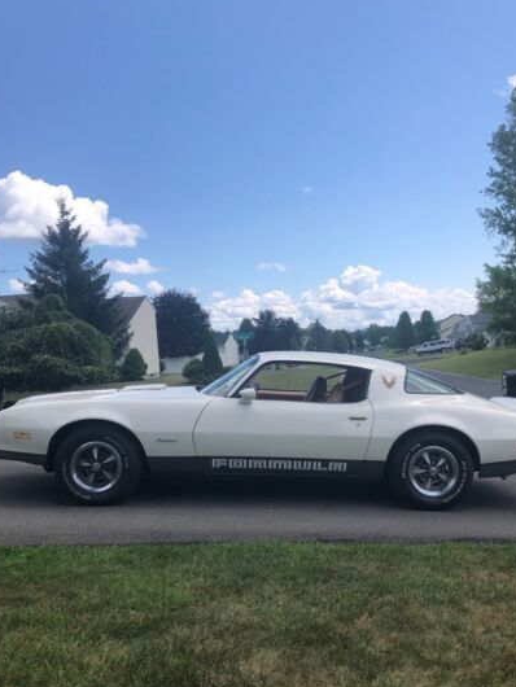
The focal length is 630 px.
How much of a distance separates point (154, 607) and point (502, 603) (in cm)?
186

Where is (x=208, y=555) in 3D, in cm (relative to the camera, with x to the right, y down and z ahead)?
(-33, 139, 409)

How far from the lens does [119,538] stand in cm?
464

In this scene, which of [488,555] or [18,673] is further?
[488,555]

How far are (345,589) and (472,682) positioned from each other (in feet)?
3.41

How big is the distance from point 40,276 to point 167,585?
43.0 meters

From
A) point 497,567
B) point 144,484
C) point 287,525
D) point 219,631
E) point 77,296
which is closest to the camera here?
point 219,631

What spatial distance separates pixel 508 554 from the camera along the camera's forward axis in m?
4.18

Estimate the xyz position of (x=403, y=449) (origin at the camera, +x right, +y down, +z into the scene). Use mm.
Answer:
(1314, 954, 5628)

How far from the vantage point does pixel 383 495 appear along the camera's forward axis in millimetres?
6160

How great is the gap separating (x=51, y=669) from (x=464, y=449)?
412 cm

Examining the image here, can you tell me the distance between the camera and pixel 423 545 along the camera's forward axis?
14.5ft

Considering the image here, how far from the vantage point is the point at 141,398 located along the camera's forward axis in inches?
227

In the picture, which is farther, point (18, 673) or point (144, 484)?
point (144, 484)

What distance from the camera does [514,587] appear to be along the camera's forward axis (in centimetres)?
356

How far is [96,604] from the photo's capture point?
3.25m

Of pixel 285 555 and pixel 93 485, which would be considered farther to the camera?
pixel 93 485

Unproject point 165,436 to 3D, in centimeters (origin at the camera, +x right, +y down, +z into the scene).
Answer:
(-82, 82, 559)

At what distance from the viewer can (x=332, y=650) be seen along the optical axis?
281 centimetres

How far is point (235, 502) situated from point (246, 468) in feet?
1.31

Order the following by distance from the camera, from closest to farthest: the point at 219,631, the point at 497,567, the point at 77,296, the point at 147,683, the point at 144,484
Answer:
the point at 147,683 < the point at 219,631 < the point at 497,567 < the point at 144,484 < the point at 77,296

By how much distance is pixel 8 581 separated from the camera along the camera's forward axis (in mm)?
3596

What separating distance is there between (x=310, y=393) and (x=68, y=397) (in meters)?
2.29
